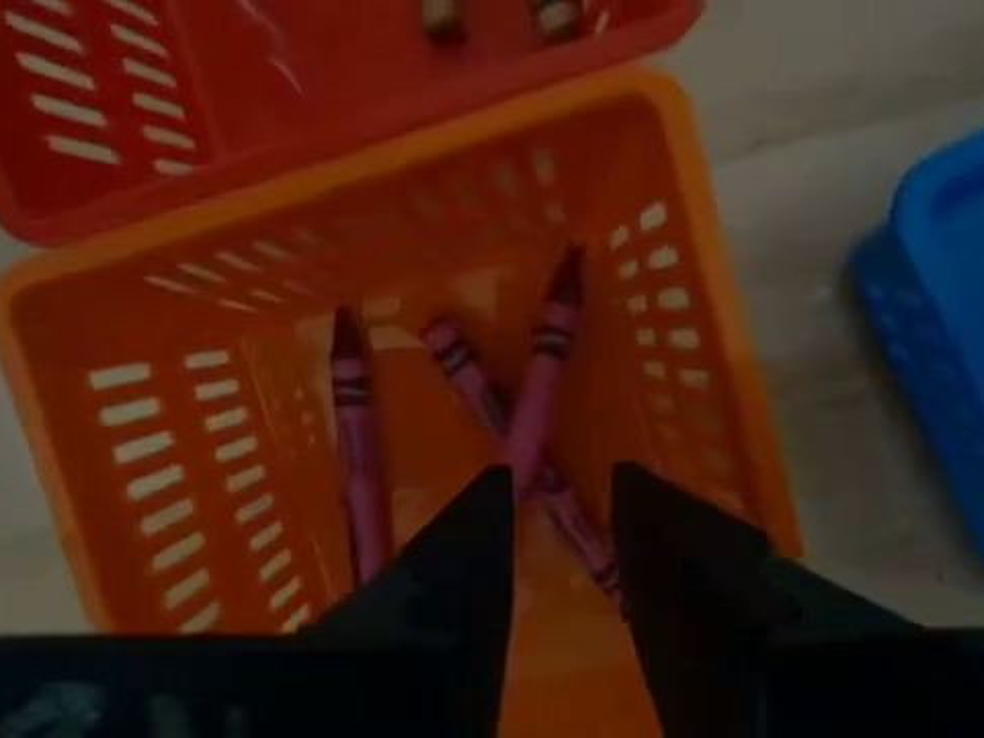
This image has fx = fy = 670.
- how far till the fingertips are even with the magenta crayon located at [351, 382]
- I'd say 4.7 cm.
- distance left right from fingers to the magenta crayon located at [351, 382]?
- 4.7 cm left.
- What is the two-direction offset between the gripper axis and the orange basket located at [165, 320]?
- Move 7.7 cm left and 2.1 cm up.
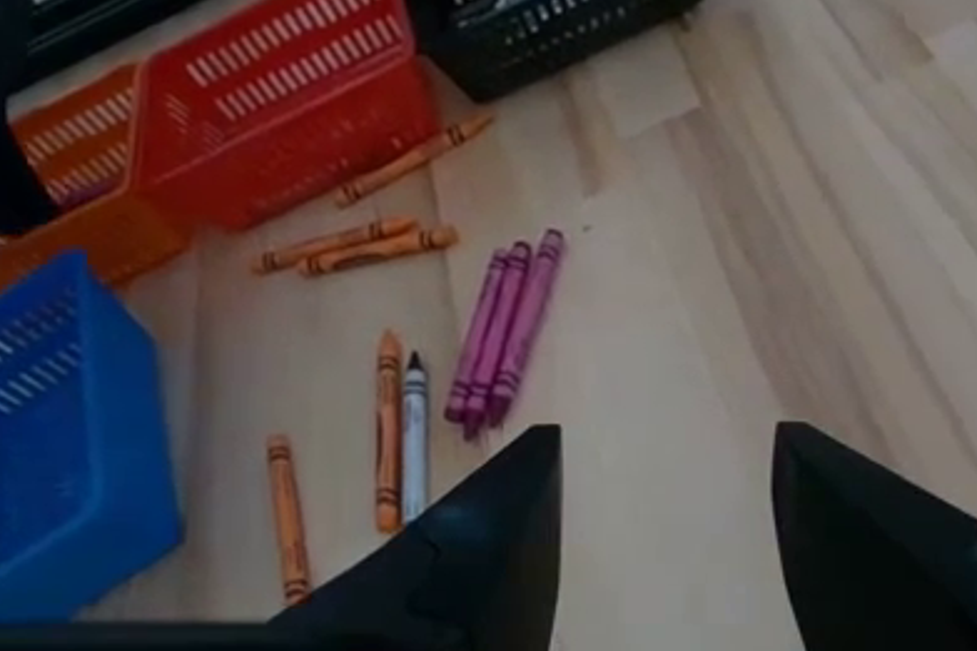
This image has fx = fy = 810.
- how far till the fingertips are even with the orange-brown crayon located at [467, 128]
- I'd say 32.0 cm.
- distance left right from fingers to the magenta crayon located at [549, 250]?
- 3.0 cm left.
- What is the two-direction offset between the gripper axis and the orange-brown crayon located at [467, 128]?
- Move 7.5 cm left and 0.0 cm up.
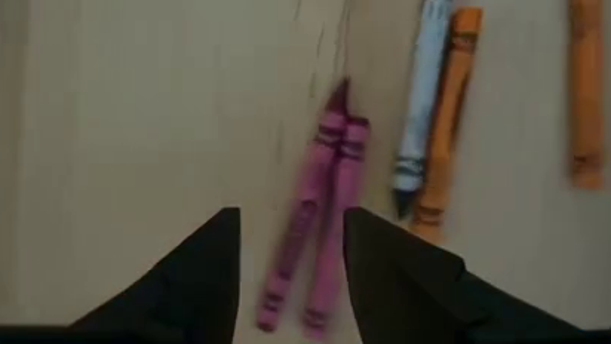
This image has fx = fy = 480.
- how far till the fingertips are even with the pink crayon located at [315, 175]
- I'd say 5.8 cm.
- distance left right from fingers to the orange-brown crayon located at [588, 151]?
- 10.4 cm right.
